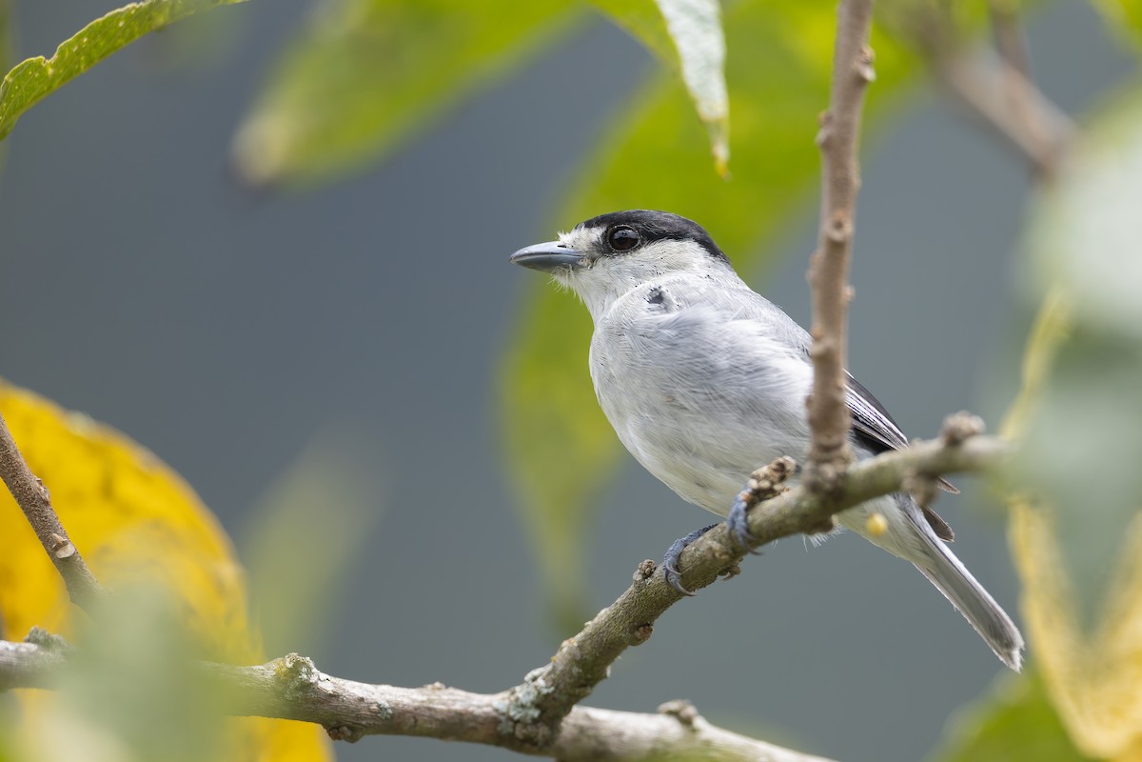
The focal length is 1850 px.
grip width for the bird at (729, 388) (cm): 4.9
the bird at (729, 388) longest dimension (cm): 14.9
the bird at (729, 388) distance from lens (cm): 42.7
